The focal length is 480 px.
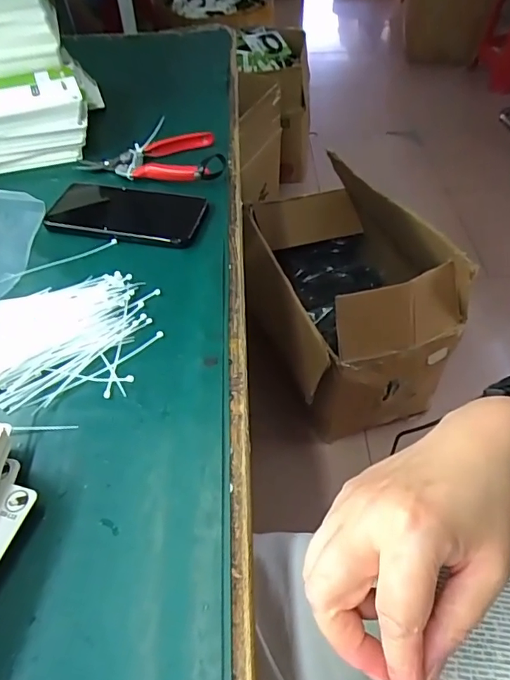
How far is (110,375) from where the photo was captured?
0.368 meters

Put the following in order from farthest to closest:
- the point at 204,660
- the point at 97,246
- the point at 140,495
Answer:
the point at 97,246 > the point at 140,495 > the point at 204,660

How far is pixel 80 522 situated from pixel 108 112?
56.6 centimetres

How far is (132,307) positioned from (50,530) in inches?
7.40

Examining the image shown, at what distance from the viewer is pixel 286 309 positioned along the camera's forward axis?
3.815 ft

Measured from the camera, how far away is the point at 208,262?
1.470ft

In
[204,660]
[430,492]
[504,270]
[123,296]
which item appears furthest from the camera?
[504,270]

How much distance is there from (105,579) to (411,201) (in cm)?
184.7

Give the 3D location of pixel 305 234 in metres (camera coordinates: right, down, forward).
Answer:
(0.142, -0.299, 1.356)

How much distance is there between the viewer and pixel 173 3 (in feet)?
5.774

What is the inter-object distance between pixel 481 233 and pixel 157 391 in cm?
165.8

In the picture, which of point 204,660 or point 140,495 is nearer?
point 204,660

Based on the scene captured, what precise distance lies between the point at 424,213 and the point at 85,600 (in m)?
1.814

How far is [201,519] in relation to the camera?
29.5 centimetres

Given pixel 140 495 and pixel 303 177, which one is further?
pixel 303 177

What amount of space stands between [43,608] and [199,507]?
100 millimetres

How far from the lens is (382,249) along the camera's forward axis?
1.283 metres

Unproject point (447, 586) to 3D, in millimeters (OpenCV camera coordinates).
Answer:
(87, 111, 217)

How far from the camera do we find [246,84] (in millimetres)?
1456

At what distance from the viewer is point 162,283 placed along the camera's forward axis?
0.433 m

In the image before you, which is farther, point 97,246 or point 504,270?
point 504,270

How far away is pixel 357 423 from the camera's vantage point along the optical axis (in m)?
1.154

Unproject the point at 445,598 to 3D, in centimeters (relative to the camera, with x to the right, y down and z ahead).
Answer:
(8.6, 11.6, 21.5)
